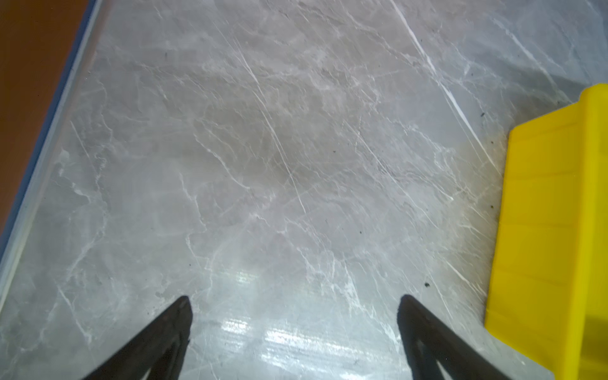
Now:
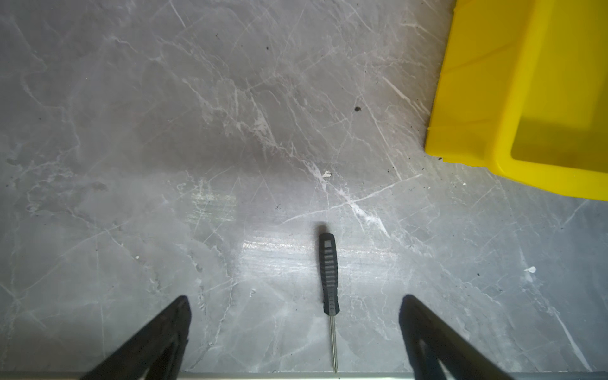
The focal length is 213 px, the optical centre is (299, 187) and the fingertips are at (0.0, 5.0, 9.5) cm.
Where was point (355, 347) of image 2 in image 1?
out of view
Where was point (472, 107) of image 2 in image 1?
[532, 318]
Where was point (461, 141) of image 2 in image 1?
[525, 343]
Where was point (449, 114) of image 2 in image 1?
[508, 308]
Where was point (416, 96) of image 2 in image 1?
[474, 280]
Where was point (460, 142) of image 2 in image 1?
[523, 341]
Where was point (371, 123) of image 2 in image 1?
[438, 297]
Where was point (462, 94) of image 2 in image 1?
[519, 299]
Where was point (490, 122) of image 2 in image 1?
[556, 343]
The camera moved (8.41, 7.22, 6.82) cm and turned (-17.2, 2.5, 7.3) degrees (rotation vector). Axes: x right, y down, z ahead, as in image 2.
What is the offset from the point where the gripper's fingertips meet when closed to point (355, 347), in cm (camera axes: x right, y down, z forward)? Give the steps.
In image 1: out of view, so can't triangulate
Depth ≈ 22.4 cm
Right of the camera ≈ 5.9 cm
Down from the camera ≈ 15.9 cm
Offset = (right, down, depth) − fingertips = (5.9, 15.9, 22.4) − (0.0, 5.0, 9.5) = (5.9, 10.9, 12.9) cm
Between the fingers? no
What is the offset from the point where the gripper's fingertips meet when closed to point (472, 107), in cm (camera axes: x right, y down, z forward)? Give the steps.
In image 1: (532, 318)
Lens distortion: small, but non-square pixels can throw off triangulation
Depth ≈ 14.7 cm
Right of the camera ≈ 11.9 cm
Down from the camera ≈ -5.2 cm
Offset = (right, down, depth) − fingertips = (11.9, -5.2, 14.7) − (0.0, 5.0, 9.5) = (11.9, -10.2, 5.2) cm
Between the fingers? no
